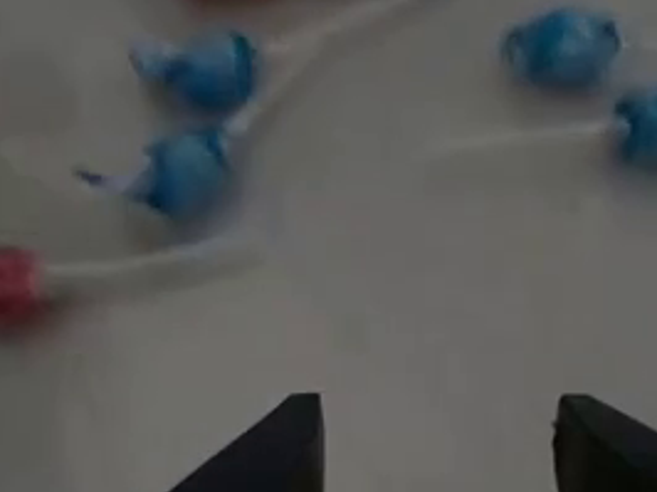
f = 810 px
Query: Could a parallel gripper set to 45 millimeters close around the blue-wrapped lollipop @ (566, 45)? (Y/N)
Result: Y
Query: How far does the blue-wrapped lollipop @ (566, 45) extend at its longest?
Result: approximately 33 millimeters
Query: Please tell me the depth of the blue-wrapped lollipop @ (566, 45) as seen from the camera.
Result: approximately 219 millimeters
